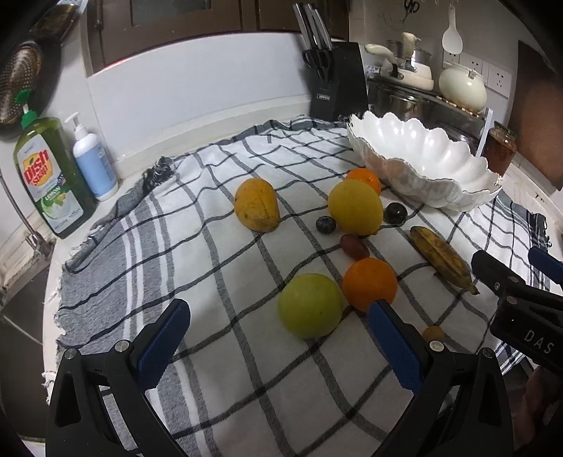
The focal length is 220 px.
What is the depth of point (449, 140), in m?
0.313
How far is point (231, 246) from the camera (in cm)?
22.3
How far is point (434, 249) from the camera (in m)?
0.180
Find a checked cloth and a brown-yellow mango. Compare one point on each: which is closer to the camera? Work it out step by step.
Checked cloth: pixel (241, 387), depth ≈ 13.0 cm
Brown-yellow mango: pixel (257, 210), depth ≈ 22.1 cm
Compare the depths: 13.0 < 22.1
Closer: checked cloth
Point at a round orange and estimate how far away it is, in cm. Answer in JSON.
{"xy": [362, 175], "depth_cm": 23.9}
